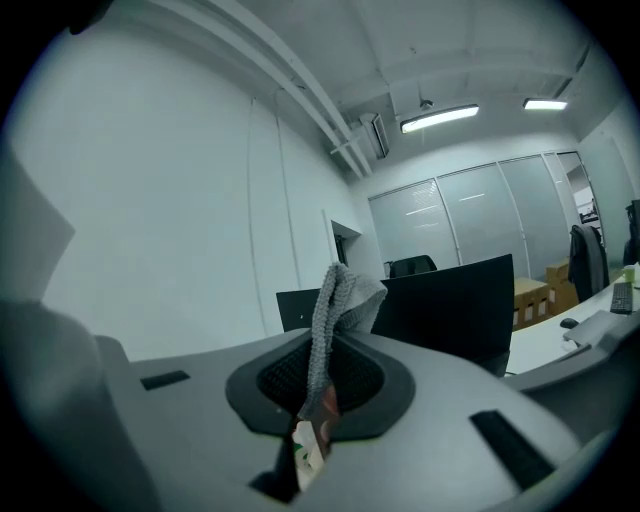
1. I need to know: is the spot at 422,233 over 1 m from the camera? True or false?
true
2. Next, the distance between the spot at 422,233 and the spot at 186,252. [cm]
about 265.0 cm
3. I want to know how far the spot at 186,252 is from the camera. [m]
about 0.464 m
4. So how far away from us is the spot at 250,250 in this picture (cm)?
about 72.0 cm
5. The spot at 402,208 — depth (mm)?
about 2250 mm
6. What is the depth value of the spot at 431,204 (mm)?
about 2009 mm
